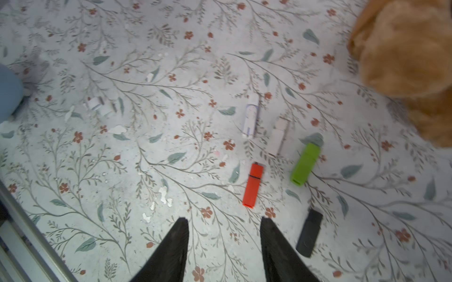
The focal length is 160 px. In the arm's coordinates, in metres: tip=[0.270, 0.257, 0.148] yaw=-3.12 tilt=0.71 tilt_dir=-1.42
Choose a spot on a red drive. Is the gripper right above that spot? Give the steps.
Red drive: pixel (250, 196)
Spot straight below the gripper: (234, 199)
Error right in the picture ≈ 0.021 m
Error up in the picture ≈ 0.006 m
Picture right, in the arm's axes = (cos(yaw), sin(yaw)) = (cos(-3.12), sin(-3.12)) = (-1.000, -0.022)
Picture up, in the arm's axes = (-sin(yaw), cos(yaw)) = (0.022, -1.000)
Move = error right · picture right + error up · picture up = 0.021 · (-1.000, -0.022) + 0.006 · (0.022, -1.000) = (-0.021, -0.006) m
New position = tip + move = (0.270, 0.257) + (-0.021, -0.006) = (0.249, 0.251) m
Distance to move = √((-0.021)² + (-0.006)²) = 0.022 m
Lined up (within 0.02 m)? 0.022 ≥ 0.02, so no
